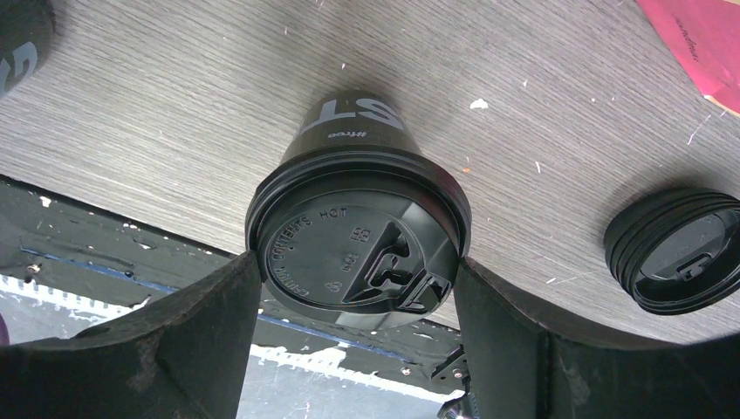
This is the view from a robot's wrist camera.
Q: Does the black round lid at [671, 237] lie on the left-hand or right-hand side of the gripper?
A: right
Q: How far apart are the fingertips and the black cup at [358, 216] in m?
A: 0.029
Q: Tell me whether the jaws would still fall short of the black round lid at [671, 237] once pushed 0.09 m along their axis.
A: No.
